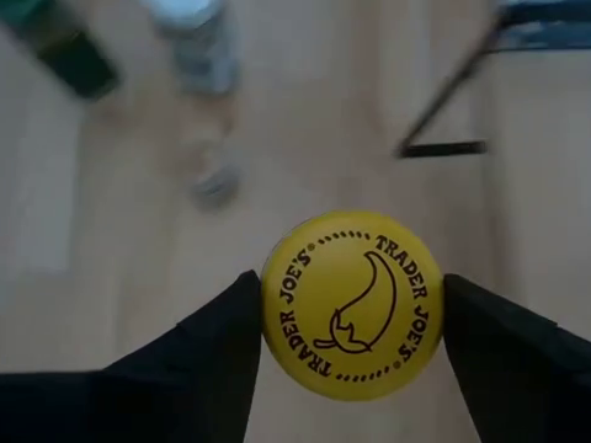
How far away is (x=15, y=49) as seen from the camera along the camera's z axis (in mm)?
352

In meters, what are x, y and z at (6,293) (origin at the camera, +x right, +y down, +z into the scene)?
(-0.225, 0.056, 0.320)

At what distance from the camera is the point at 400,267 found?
3.68 inches

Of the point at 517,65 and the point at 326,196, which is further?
the point at 326,196

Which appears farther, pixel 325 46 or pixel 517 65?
pixel 325 46

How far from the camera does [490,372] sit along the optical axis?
0.077m

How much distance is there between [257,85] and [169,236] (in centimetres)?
15.1

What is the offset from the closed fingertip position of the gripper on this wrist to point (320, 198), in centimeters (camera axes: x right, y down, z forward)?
(0.6, -3.8, 23.1)

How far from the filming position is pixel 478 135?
1.156ft

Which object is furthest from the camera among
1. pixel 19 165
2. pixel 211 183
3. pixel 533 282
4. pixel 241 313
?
pixel 19 165

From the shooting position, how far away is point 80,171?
1.106ft

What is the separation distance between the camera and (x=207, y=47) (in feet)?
0.915

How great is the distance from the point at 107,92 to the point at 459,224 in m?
0.323

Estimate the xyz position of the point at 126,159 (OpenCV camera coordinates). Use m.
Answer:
(-0.141, -0.052, 0.340)

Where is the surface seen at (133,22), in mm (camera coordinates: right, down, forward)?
(-143, -176, 360)

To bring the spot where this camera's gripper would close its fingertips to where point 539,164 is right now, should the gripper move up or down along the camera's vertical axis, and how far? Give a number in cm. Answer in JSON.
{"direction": "up", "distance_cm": 4.8}

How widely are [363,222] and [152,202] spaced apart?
275mm

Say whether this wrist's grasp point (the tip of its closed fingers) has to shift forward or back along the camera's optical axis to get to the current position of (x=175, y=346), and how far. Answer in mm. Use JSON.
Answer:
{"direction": "back", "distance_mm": 42}

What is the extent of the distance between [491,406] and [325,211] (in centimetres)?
26.5

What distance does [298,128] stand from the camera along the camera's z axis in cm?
34.8

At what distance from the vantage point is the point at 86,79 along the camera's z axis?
31.9cm

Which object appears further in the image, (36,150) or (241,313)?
(36,150)

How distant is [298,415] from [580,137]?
0.879 feet

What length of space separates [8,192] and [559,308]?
0.394 m

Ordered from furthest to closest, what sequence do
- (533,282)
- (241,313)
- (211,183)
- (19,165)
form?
(19,165) > (211,183) > (533,282) > (241,313)

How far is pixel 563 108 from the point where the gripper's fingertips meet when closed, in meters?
0.173

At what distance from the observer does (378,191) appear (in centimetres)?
34.2
